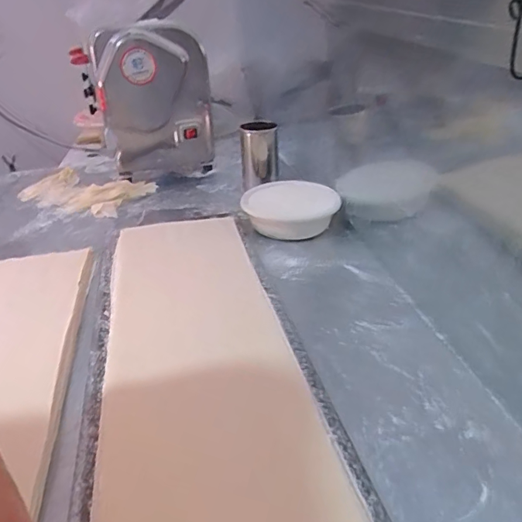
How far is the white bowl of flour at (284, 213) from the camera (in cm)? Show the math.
Opposite edges: (240, 203), (341, 203)
Real size ≈ 20.6 cm
Size in pixels = 341 - 240 = 101 px
Focal length ≈ 470 px
Depth = focal length * real size / size in pixels = 470 * 20.6 / 101 = 95.9 cm
